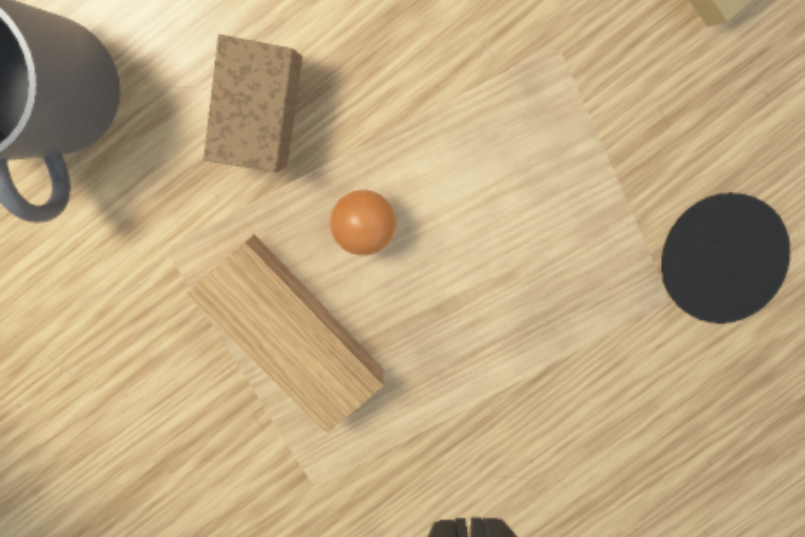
Q: Aligning with the box at pixel x=251, y=104. Lateral correction? Vertical correction?
A: Left by 9.6 cm; up by 8.5 cm.
Q: left or right for the coaster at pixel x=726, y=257
A: Right.
Q: Robot, how far up or down in your own frame do you need to shift to line up with the ball?
A: Up by 1.5 cm.
Q: to reach pixel x=85, y=113 the gripper should move how much each direction in its frame
A: Left by 19.0 cm; up by 8.0 cm; forward by 28.4 cm.
Q: Which way is the ball, left or right of the gripper jaws?
A: Left.
Q: Is the box at pixel x=251, y=104 beyond where the jaws end up after a 59 cm advance along their pointing direction? True or false?
A: False.
Q: Robot, how far forward along the tool axis is the block at pixel x=288, y=333 from your fingertips?
A: About 30.5 cm.
